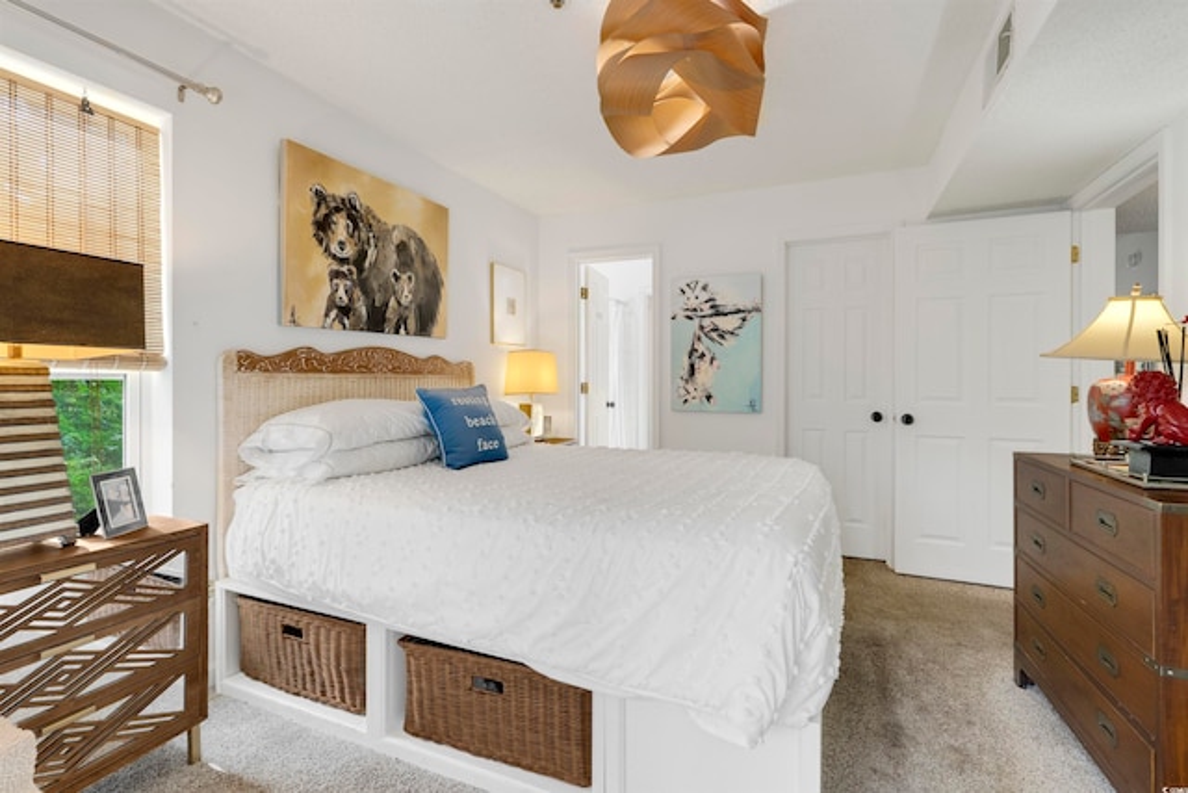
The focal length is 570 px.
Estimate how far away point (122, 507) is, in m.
1.621
